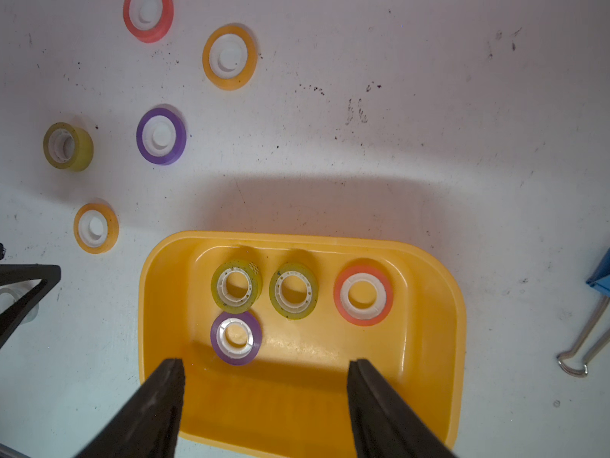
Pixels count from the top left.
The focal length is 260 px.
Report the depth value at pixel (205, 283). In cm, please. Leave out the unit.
25.9
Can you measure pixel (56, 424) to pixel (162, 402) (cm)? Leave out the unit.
37.8
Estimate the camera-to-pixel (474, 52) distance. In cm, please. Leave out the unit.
23.8
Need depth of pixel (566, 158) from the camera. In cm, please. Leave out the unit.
23.8
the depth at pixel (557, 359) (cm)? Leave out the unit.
24.7
